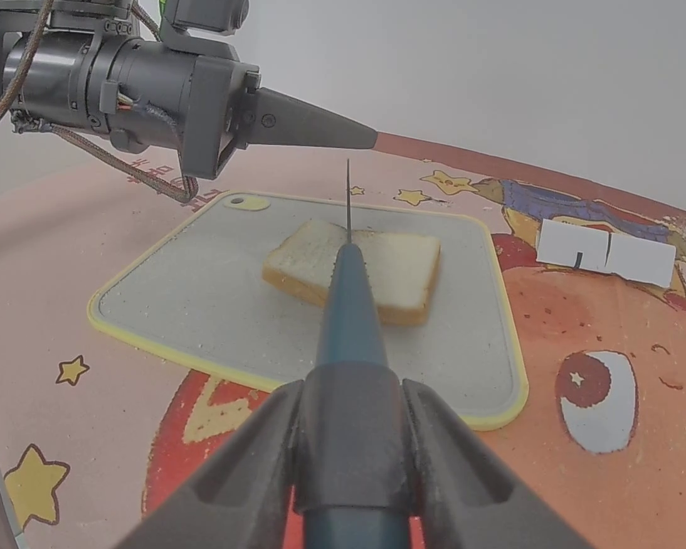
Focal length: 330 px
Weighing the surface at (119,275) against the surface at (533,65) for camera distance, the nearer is the surface at (119,275).
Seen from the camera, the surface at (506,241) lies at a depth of 10.1 in.
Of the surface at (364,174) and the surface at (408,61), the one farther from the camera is the surface at (408,61).
